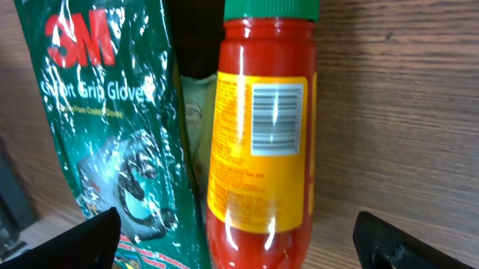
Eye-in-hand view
<question>Teleop here — fingers closer to the packet seen at (99,40) or the bottle seen at (262,167)?</question>
<answer>bottle</answer>
